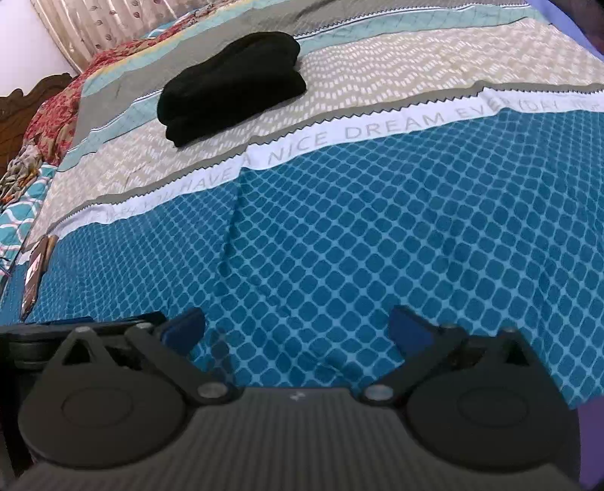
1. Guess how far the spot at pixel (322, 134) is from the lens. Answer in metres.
0.239
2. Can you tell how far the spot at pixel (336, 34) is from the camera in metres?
0.379
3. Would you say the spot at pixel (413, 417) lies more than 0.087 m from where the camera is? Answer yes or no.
No
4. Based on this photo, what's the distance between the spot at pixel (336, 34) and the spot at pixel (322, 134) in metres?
0.295
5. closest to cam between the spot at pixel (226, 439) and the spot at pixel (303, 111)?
spot at pixel (226, 439)
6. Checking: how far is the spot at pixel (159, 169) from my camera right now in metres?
0.341
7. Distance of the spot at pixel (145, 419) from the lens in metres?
0.043
